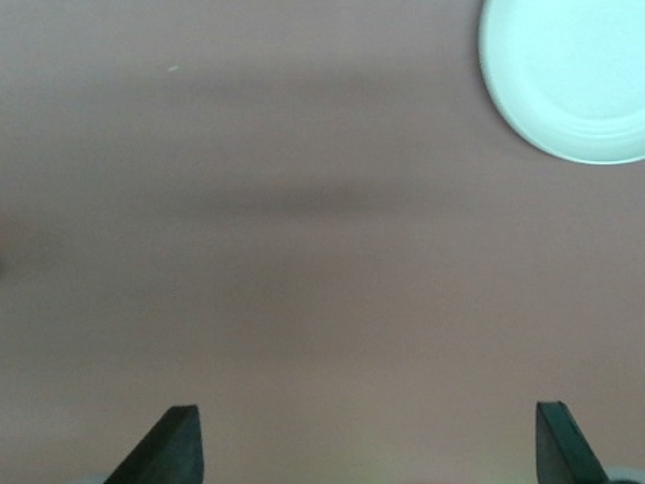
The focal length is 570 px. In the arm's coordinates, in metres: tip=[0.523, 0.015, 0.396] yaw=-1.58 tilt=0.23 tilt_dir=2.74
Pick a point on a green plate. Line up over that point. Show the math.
Green plate: pixel (623, 12)
Spot straight below the gripper: (427, 135)
Gap right in the picture ~ 0.169 m
Gap up in the picture ~ 0.110 m
Picture right, in the arm's axes = (cos(yaw), sin(yaw)) = (cos(-1.58), sin(-1.58)) = (-0.009, -1.000)
Picture up, in the arm's axes = (-sin(yaw), cos(yaw)) = (1.000, -0.009)
Move = gap right * picture right + gap up * picture up = 0.169 * (-0.009, -1.000) + 0.110 * (1.000, -0.009) = (0.108, -0.170) m
New position = tip + move = (0.523, 0.015) + (0.108, -0.170) = (0.631, -0.155) m
Length of the move = sqrt(0.108**2 + (-0.170)**2) = 0.201 m
Lined up already (within 0.02 m)? 0.201 >= 0.02, so no
